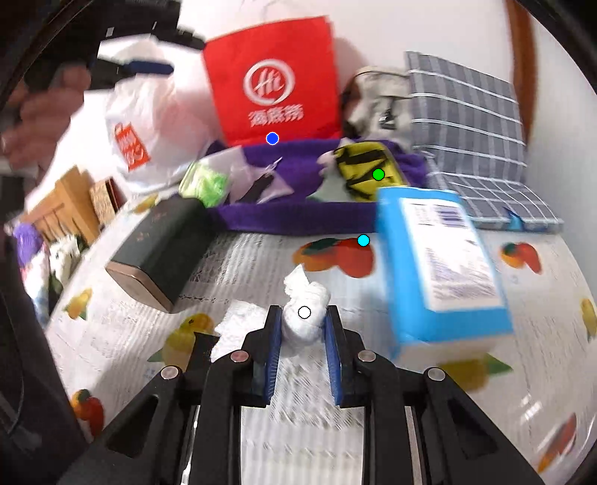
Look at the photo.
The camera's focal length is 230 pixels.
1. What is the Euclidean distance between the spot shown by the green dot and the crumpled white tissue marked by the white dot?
My estimate is 21.3 cm.
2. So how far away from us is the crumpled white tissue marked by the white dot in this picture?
Close to 11.1 cm.
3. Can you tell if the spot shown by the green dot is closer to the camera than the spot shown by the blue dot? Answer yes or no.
Yes.
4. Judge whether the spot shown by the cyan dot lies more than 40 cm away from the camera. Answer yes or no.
No.
